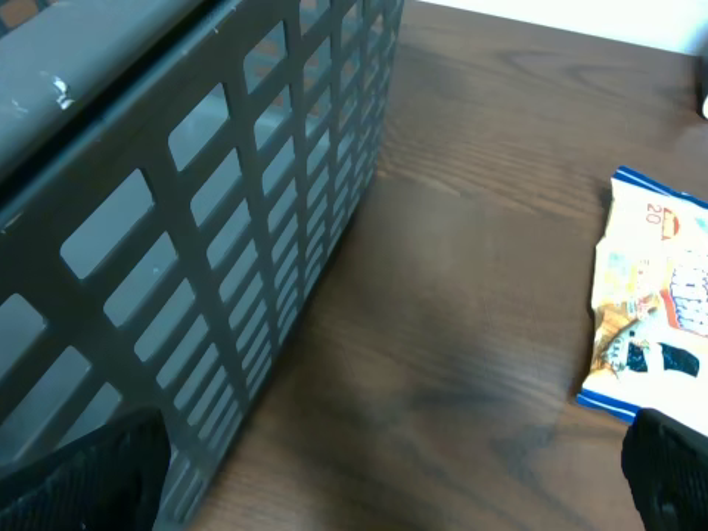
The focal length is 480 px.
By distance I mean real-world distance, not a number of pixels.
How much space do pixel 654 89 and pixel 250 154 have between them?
1.842ft

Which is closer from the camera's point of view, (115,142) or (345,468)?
(115,142)

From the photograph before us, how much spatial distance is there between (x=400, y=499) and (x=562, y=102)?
44.7cm

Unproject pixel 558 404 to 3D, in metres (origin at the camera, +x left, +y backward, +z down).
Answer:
(-0.142, -0.322, 0.097)

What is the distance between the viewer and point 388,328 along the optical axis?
358 mm

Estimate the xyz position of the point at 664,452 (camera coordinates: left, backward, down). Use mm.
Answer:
(-53, -77, 32)

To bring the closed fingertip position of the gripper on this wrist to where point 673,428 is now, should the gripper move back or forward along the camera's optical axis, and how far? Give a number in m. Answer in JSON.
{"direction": "back", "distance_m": 0.018}

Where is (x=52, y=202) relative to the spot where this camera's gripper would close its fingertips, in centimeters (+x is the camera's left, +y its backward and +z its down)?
(6.4, -0.1, -4.6)

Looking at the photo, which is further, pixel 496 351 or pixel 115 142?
pixel 496 351

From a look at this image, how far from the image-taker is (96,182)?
10.5 centimetres

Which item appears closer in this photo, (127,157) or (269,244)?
(127,157)

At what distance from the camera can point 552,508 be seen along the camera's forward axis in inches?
11.24

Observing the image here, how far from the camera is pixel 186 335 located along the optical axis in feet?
0.59

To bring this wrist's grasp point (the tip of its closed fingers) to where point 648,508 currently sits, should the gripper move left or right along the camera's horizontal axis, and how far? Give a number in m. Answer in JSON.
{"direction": "right", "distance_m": 0.047}

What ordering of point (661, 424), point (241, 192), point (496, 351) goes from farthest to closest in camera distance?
point (496, 351)
point (241, 192)
point (661, 424)

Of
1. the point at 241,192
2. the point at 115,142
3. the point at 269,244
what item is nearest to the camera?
the point at 115,142

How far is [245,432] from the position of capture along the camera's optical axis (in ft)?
1.04

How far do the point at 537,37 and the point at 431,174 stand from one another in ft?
0.98

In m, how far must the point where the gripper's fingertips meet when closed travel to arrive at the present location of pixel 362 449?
0.23

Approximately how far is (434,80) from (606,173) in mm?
215

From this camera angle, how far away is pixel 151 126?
109 millimetres

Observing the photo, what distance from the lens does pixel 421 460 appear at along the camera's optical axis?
304 millimetres

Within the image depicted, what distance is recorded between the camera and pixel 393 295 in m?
0.38

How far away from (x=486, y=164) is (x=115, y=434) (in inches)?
16.89

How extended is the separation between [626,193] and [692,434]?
362mm

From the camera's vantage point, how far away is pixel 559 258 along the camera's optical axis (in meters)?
0.39

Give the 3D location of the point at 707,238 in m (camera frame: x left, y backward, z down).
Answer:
(-0.281, -0.357, -0.022)
